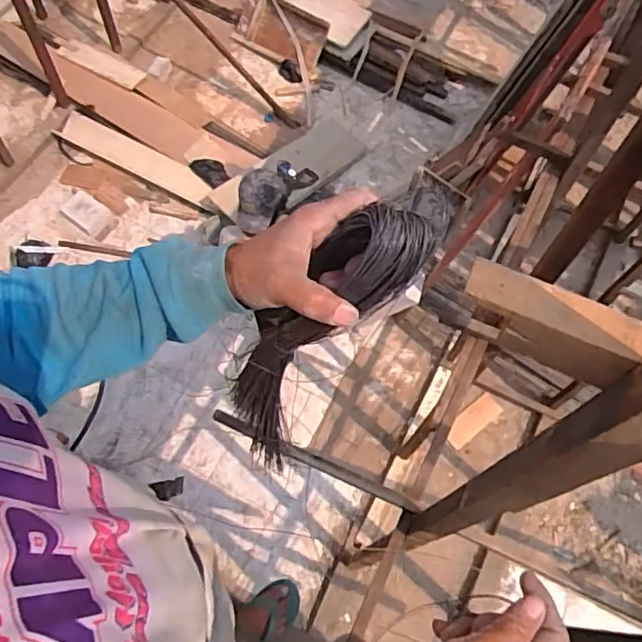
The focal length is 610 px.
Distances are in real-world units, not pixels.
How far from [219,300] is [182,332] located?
53 millimetres

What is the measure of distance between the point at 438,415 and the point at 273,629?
2.318 ft

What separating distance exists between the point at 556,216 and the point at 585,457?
156.1cm

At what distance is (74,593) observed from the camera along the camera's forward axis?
32.2cm

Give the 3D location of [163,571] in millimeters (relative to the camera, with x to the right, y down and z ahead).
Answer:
(-117, 185, 448)

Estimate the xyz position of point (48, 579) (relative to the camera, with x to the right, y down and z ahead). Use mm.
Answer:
(-139, 131, 308)

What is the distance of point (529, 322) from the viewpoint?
58.7 centimetres

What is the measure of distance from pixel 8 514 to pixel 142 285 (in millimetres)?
200

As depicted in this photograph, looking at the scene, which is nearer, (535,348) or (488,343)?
(535,348)

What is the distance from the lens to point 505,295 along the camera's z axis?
589 millimetres

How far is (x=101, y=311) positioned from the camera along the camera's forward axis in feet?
1.556

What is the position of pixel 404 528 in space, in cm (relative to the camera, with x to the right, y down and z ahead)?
(22.0, 54.4, 159.0)

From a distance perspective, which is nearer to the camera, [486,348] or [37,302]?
[37,302]

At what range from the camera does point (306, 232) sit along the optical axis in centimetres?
42.5

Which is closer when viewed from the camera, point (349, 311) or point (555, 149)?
point (349, 311)

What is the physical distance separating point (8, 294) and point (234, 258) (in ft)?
0.617

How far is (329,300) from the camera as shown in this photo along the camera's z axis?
0.399m

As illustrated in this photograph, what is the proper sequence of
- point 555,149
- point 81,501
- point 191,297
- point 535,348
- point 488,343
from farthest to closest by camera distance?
point 555,149 > point 488,343 > point 535,348 > point 191,297 > point 81,501

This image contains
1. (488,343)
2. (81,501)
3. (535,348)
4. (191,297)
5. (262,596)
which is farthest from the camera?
(488,343)

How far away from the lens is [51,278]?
0.485m

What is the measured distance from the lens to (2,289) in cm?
47.8

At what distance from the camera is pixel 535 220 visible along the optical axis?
2000 mm

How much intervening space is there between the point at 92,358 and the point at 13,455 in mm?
168
